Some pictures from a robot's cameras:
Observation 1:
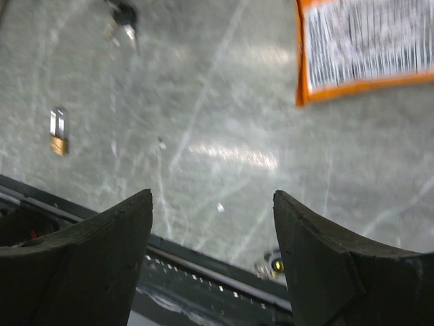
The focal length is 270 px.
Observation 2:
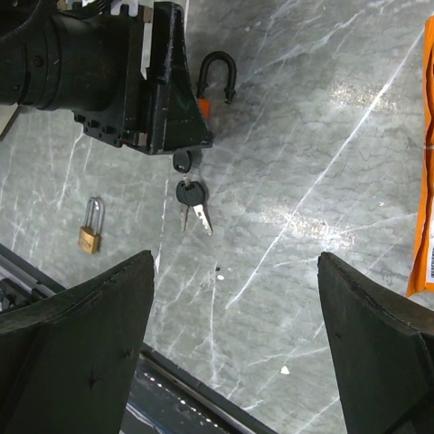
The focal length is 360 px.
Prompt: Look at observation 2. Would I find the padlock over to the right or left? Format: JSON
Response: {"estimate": "left"}

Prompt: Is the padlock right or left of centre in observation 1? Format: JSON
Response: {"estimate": "left"}

